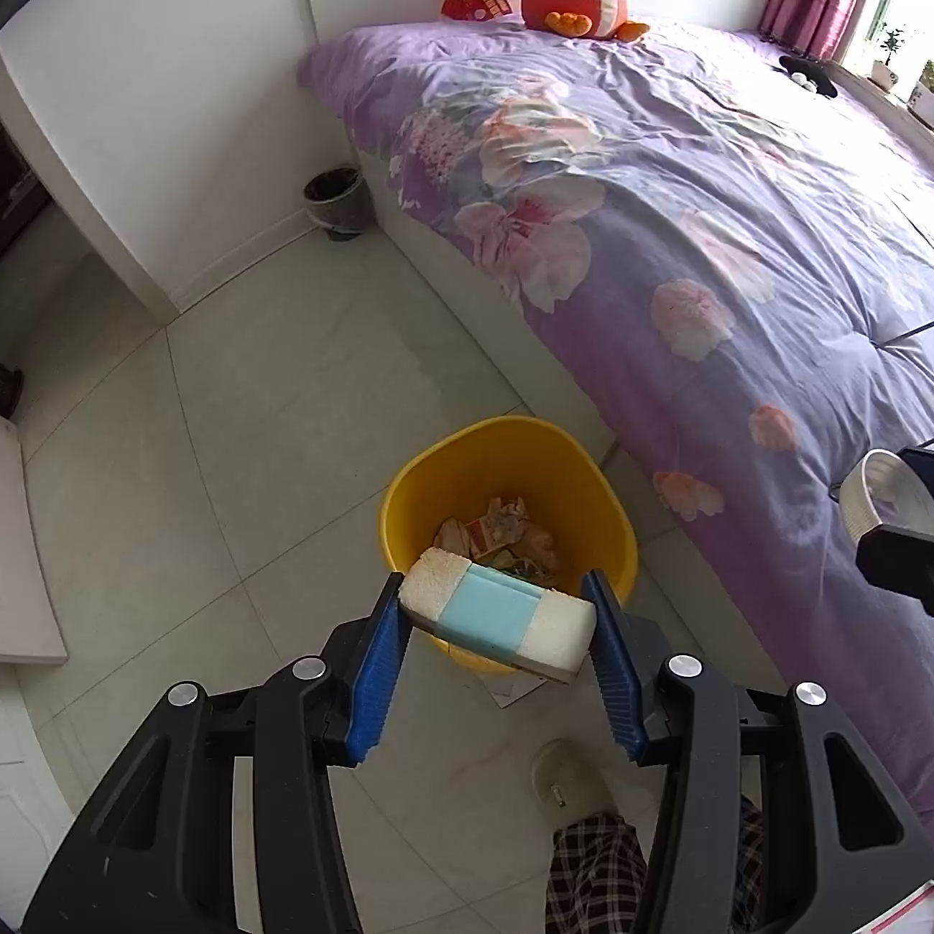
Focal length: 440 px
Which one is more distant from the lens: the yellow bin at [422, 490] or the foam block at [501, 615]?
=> the yellow bin
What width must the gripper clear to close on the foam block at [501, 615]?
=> 0.021 metres
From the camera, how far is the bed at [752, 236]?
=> 0.390 metres
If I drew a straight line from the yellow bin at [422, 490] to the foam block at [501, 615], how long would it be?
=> 0.369 metres
